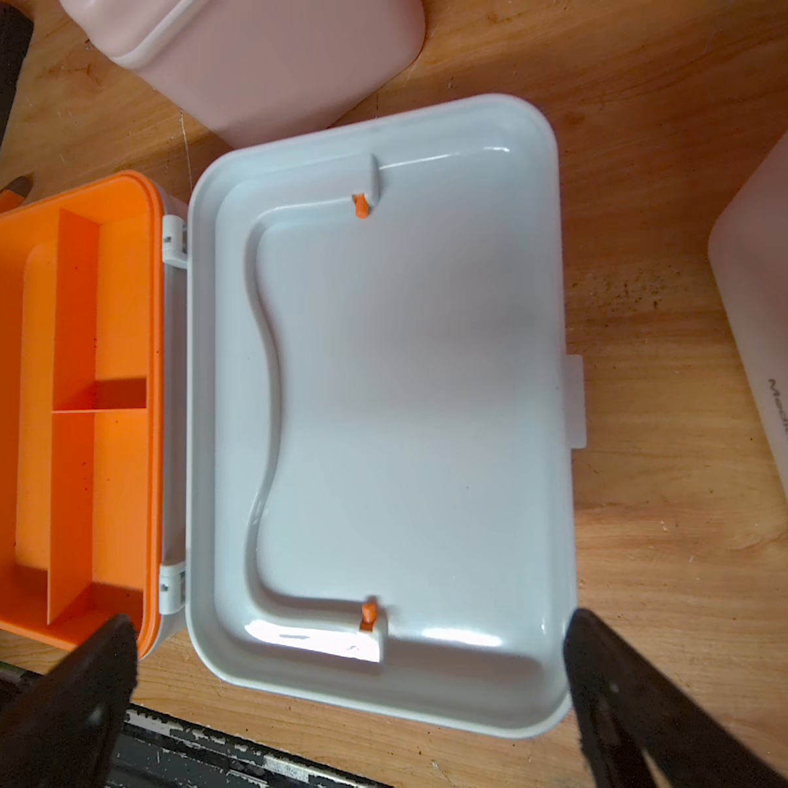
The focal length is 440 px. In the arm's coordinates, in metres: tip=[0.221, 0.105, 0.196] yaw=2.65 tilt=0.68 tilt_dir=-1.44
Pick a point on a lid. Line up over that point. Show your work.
Lid: pixel (381, 375)
Spot straight below the gripper: (456, 534)
Gap right in the image ≈ -0.032 m
Gap up in the image ≈ 0.062 m
Image right, in the arm's axes = (cos(yaw), sin(yaw)) = (cos(2.65), sin(2.65)) = (-0.882, 0.472)
Image up, in the arm's axes = (-sin(yaw), cos(yaw)) = (-0.472, -0.882)
Move = gap right × image right + gap up × image up = -0.032 × (-0.882, 0.472) + 0.062 × (-0.472, -0.882) = (-0.001, -0.070) m
Target = tip + move = (0.221, 0.105) + (-0.001, -0.070) = (0.220, 0.035) m
Length of the move = √((-0.001)² + (-0.070)²) = 0.070 m
Lined up already (within 0.02 m)? 0.070 ≥ 0.02, so no
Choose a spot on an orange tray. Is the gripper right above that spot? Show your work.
Orange tray: pixel (66, 302)
Spot straight below the gripper: (456, 534)
Gap right in the image ≈ -0.212 m
Gap up in the image ≈ 0.104 m
Image right, in the arm's axes = (cos(yaw), sin(yaw)) = (cos(2.65), sin(2.65)) = (-0.882, 0.472)
Image up, in the arm's axes = (-sin(yaw), cos(yaw)) = (-0.472, -0.882)
Move = gap right × image right + gap up × image up = -0.212 × (-0.882, 0.472) + 0.104 × (-0.472, -0.882) = (0.138, -0.192) m
Target = tip + move = (0.221, 0.105) + (0.138, -0.192) = (0.359, -0.087) m
Length of the move = √(0.138² + (-0.192)²) = 0.236 m
Lined up (within 0.02 m)? 0.236 ≥ 0.02, so no
